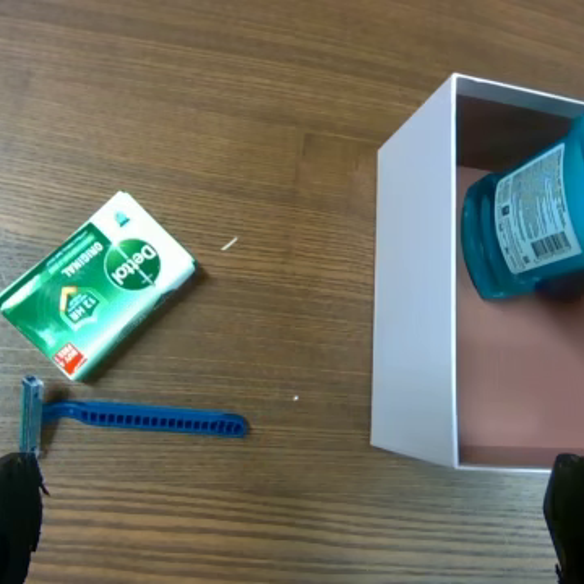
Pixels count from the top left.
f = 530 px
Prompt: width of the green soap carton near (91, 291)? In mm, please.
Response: 54 millimetres

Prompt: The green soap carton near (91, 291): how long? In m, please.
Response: 0.084 metres

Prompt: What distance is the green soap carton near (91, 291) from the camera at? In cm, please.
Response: 26.2 centimetres

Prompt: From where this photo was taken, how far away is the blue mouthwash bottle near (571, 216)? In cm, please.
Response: 25.5 centimetres

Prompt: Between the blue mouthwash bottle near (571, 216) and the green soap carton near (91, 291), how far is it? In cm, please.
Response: 23.9 centimetres

